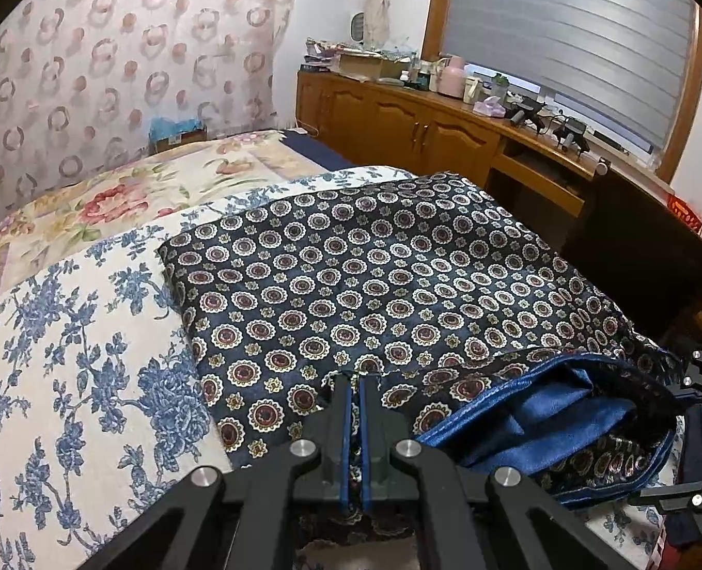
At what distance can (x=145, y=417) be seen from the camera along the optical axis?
13.7 cm

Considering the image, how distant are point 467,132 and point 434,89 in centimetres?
53.5

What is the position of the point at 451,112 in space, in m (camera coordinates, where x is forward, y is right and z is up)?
(1.183, 0.430, 0.755)

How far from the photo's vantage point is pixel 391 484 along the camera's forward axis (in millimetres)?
65

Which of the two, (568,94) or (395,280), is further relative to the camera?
(568,94)

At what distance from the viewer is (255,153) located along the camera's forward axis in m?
1.126

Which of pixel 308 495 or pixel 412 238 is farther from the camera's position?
pixel 412 238

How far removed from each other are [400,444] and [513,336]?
140 mm

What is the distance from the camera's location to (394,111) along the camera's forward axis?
1403mm

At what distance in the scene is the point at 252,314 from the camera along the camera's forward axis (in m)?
0.170

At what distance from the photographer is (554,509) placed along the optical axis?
0.151 feet

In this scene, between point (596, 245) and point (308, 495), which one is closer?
point (308, 495)

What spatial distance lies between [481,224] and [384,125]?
4.853ft

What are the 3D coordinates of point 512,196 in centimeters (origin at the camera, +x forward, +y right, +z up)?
(134.0, 76.8, 43.4)

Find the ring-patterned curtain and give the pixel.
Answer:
(102, 64)

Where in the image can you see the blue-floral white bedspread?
(76,363)

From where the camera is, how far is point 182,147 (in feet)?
3.805

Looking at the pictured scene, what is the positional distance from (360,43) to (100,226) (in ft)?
6.485

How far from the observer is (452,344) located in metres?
0.172
